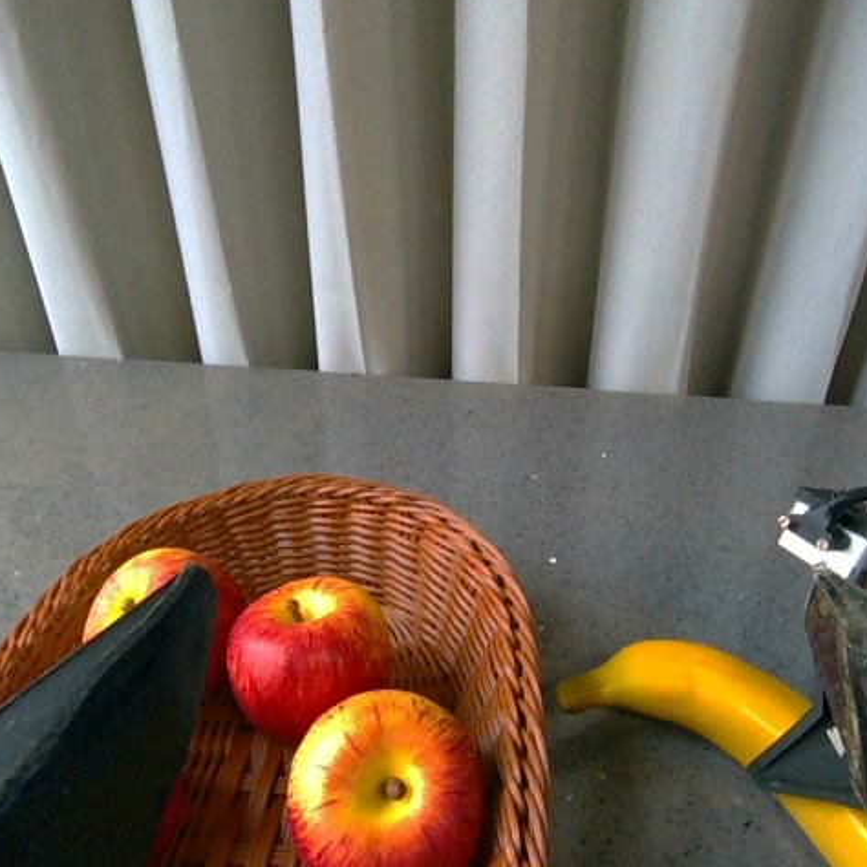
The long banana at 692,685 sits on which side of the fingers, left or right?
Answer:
It's right for the long banana at 692,685.
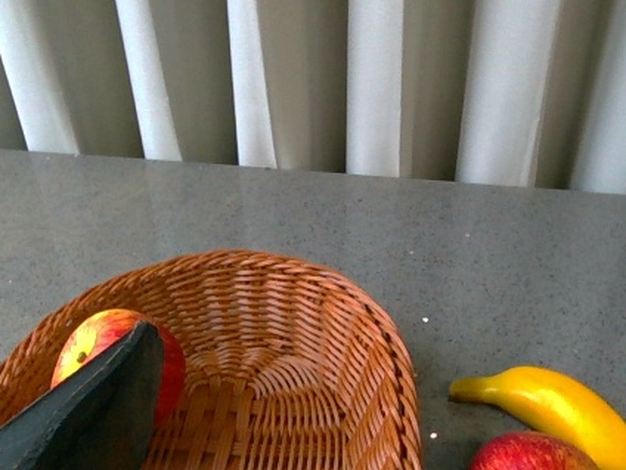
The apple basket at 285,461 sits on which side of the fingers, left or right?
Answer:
It's left for the apple basket at 285,461.
